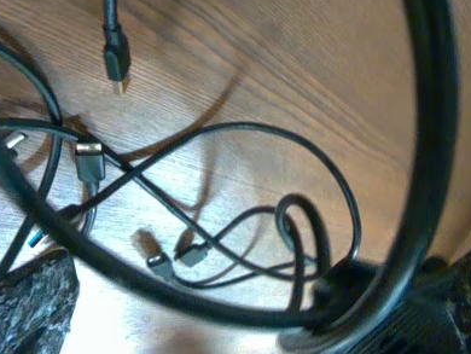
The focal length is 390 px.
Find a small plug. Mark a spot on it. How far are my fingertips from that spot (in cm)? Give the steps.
Where the fingertips would meet: at (268, 276), depth ~ 9.5 cm
Small plug: at (117, 57), depth ~ 21.5 cm
Forward = object depth - fingertip depth = 21.5 - 9.5 = 12.0 cm
Right of the fingertips ~ -8.4 cm
Down from the fingertips ~ -7.8 cm
Straight-line distance = sqrt(forward**2 + right**2 + down**2) = sqrt(12.0**2 + (-8.4)**2 + (-7.8)**2) = 16.6 cm
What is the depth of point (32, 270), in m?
0.078
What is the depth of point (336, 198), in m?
0.432
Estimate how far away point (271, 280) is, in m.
0.429
